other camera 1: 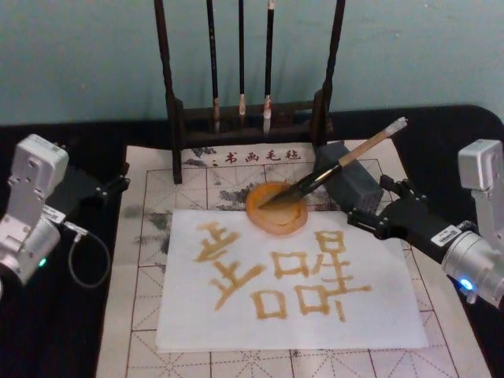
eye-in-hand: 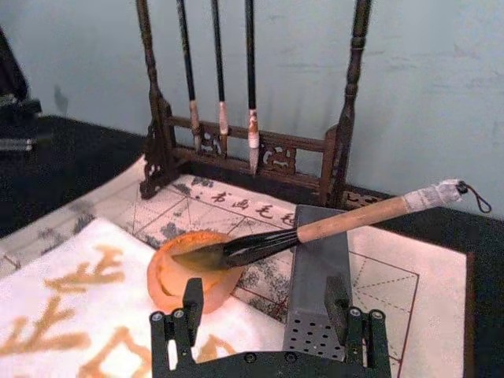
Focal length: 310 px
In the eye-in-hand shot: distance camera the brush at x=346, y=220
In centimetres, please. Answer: approx. 22.4 cm
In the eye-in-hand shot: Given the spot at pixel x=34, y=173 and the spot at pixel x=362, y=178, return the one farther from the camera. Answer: the spot at pixel x=34, y=173
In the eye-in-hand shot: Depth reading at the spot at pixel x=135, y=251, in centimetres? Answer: approx. 34.8 cm
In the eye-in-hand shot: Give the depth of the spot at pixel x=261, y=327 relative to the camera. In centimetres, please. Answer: approx. 26.1 cm
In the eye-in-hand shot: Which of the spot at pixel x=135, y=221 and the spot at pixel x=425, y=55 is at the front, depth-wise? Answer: the spot at pixel x=425, y=55
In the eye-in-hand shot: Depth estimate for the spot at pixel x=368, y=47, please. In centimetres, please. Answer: approx. 36.6 cm
